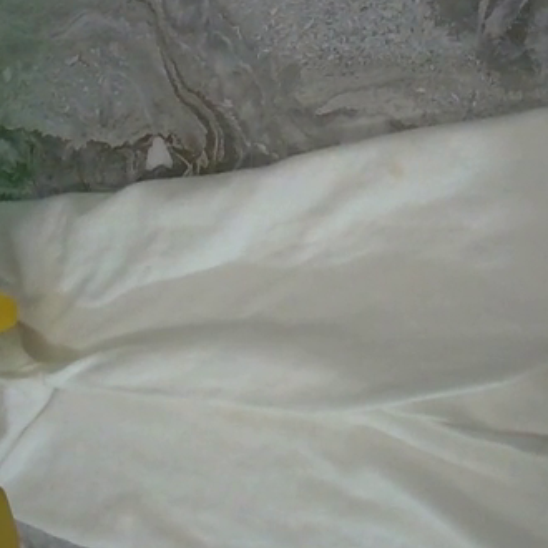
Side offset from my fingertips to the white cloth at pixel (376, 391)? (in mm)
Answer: 19mm to the right.
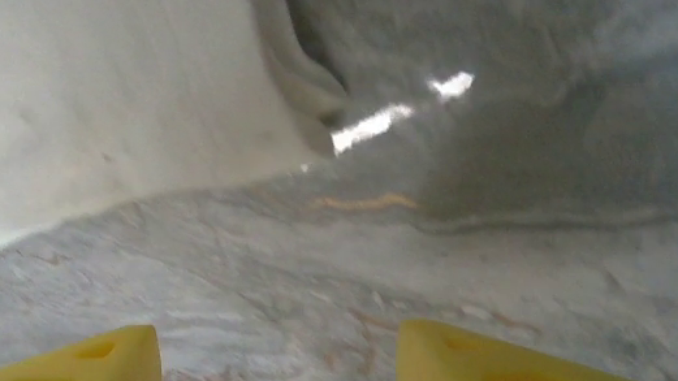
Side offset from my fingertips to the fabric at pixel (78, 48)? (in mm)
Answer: 36mm to the left.
